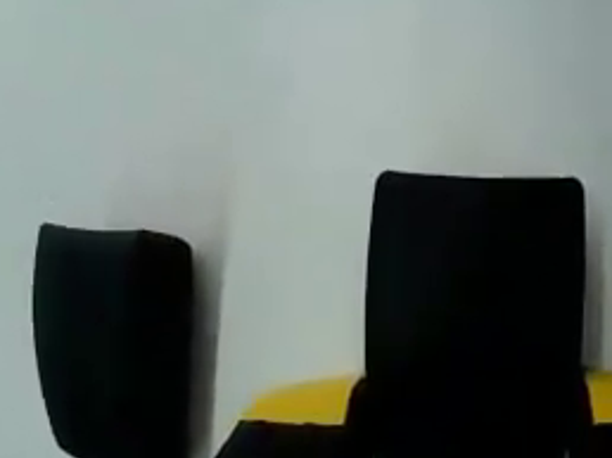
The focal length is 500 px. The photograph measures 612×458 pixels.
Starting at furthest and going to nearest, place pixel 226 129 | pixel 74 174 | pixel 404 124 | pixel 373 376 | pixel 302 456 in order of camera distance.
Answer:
pixel 74 174 → pixel 226 129 → pixel 404 124 → pixel 373 376 → pixel 302 456

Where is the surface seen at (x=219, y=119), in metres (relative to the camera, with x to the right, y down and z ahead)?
(-0.031, -0.036, 0.171)

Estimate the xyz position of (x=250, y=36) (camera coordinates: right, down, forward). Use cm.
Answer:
(-2.3, -6.8, 17.5)

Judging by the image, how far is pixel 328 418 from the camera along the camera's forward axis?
0.093 metres

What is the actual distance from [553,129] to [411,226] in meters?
0.061

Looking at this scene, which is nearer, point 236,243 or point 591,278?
point 591,278

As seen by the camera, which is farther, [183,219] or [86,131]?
[86,131]

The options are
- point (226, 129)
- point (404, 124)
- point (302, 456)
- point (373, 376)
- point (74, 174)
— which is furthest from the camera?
point (74, 174)

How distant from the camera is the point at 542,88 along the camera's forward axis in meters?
0.135

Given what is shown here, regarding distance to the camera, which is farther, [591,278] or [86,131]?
[86,131]

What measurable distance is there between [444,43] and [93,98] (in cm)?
14.5

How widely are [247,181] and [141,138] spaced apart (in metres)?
0.052

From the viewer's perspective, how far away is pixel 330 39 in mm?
163

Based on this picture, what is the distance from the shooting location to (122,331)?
135mm

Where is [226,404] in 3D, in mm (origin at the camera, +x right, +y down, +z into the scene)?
(-27, 54, 149)

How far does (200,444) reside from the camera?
0.150m

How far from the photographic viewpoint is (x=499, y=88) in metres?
0.139

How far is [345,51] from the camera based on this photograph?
0.525ft

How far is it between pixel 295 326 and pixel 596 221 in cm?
9.1

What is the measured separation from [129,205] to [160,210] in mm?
15

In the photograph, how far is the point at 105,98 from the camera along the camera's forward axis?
0.194m

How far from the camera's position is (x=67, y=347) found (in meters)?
0.140
